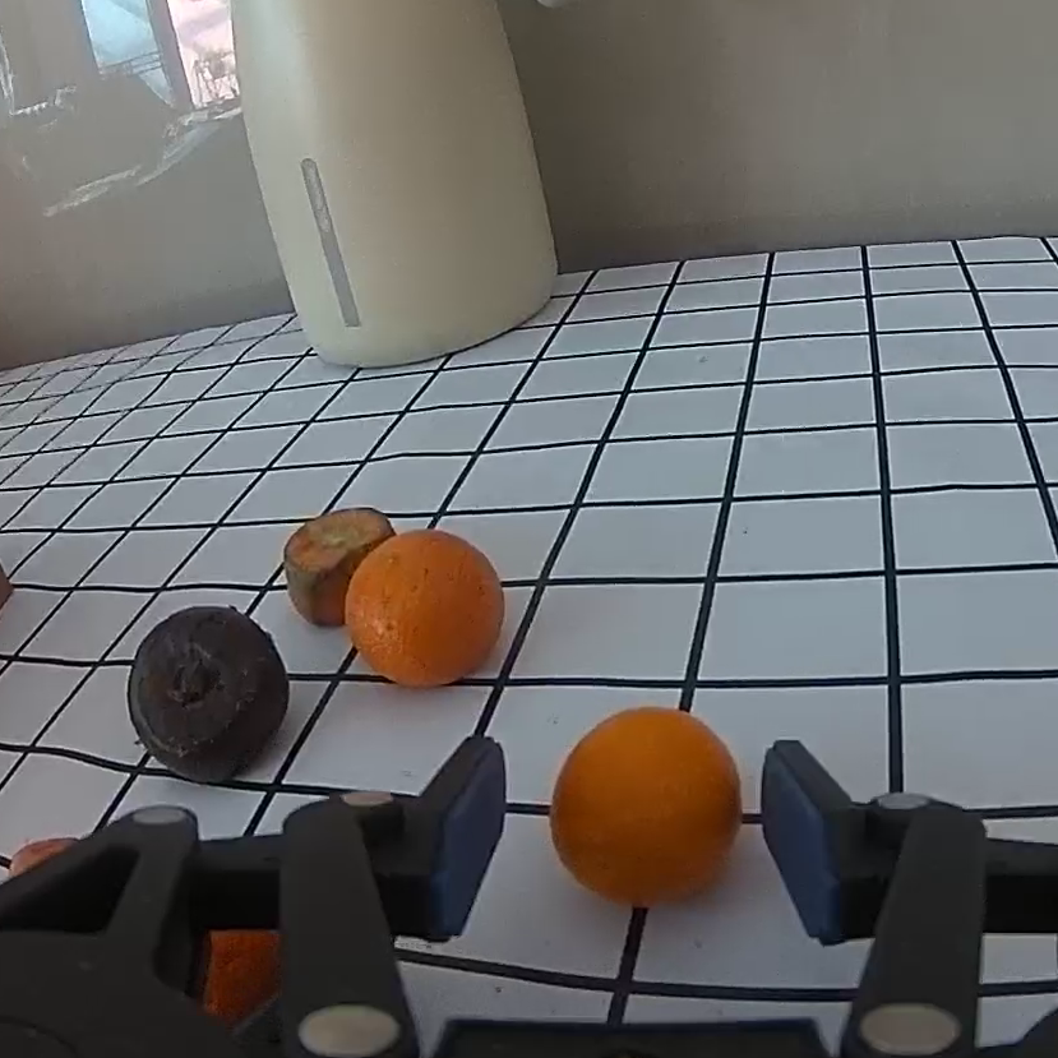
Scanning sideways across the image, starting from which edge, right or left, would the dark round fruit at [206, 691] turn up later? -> right
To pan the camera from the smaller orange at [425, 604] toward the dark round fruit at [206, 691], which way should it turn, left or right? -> left
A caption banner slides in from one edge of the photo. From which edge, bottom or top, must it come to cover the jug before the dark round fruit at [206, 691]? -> top
